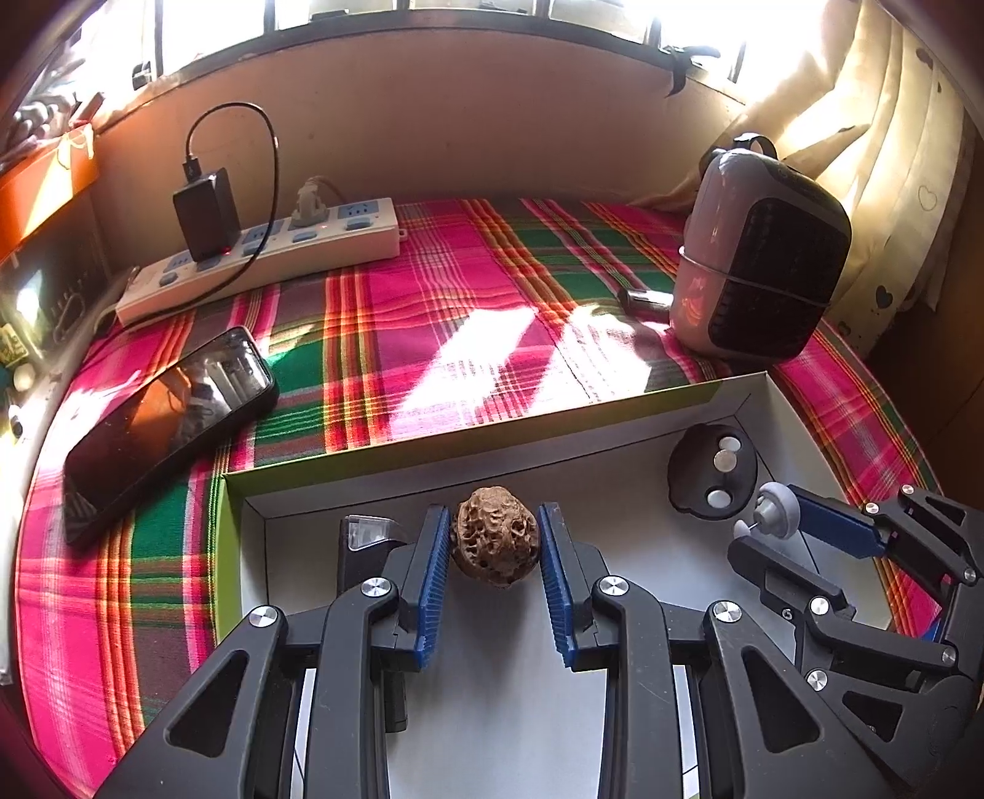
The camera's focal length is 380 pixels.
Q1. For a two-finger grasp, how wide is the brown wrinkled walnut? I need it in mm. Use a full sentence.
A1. The physical width of the brown wrinkled walnut comes out to 29 mm.

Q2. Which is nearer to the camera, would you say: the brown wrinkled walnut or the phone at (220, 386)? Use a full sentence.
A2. Of the brown wrinkled walnut and the phone at (220, 386), nearest the camera position is the brown wrinkled walnut.

